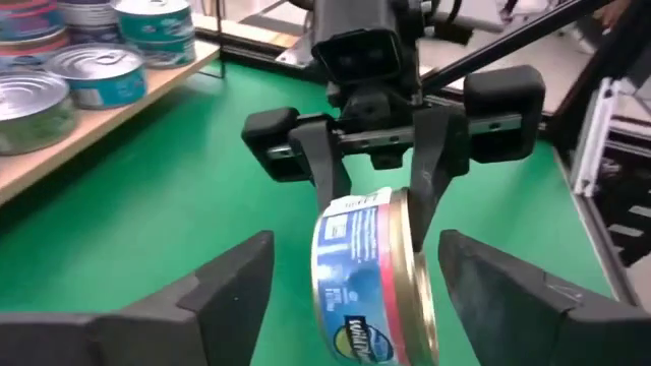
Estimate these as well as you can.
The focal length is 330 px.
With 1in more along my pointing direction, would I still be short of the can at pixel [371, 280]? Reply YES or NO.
NO
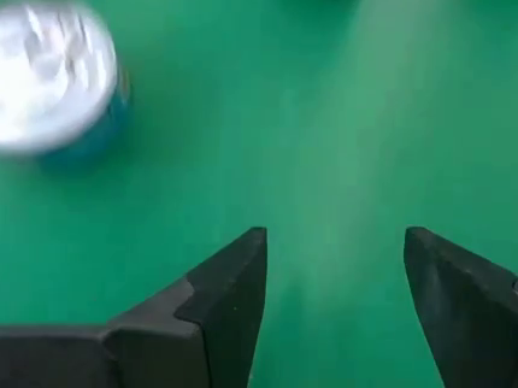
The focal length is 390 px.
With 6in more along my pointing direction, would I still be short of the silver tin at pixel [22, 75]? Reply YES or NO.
NO
